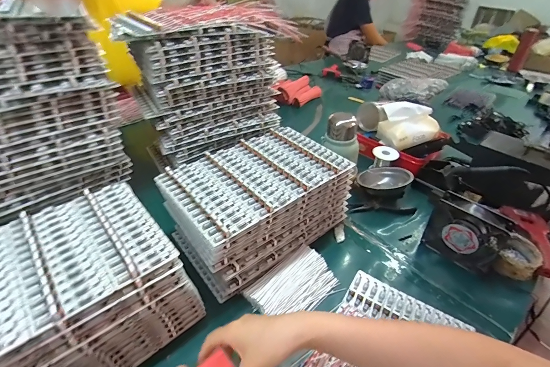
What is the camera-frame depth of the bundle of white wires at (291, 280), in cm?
50.4
